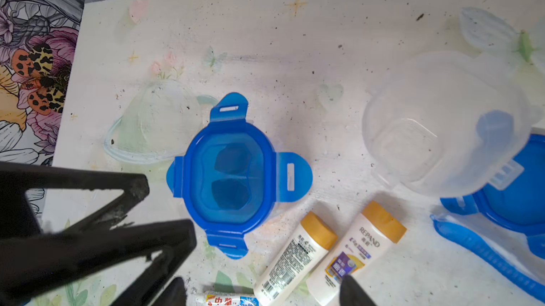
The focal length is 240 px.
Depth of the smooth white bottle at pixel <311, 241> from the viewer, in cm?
About 27.9 centimeters
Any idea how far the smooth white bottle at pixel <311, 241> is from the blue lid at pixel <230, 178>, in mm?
About 141 millimeters
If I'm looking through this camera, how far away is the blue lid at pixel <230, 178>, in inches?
About 7.7 inches
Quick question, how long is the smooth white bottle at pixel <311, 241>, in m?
About 0.122 meters
